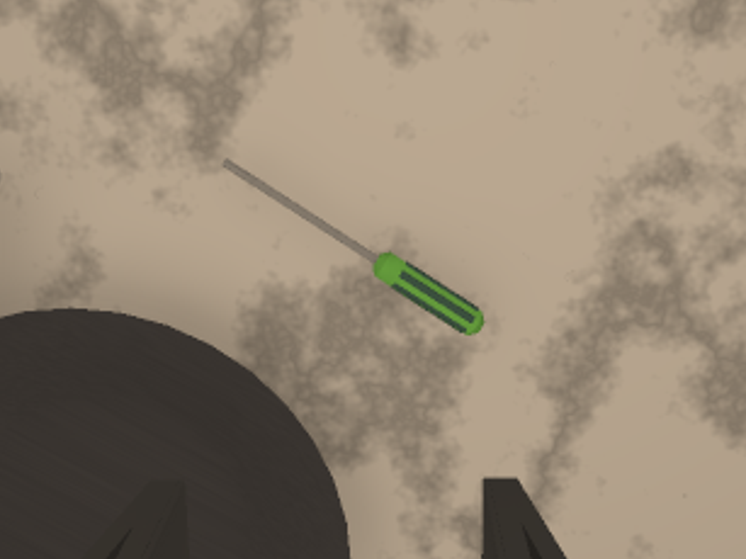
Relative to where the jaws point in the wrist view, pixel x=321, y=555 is 0.131 m down.
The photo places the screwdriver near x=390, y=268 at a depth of 0.320 m.
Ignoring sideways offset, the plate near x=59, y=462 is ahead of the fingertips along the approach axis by 0.199 m.
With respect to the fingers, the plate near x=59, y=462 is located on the left.
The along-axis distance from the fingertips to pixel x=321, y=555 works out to 0.182 m.
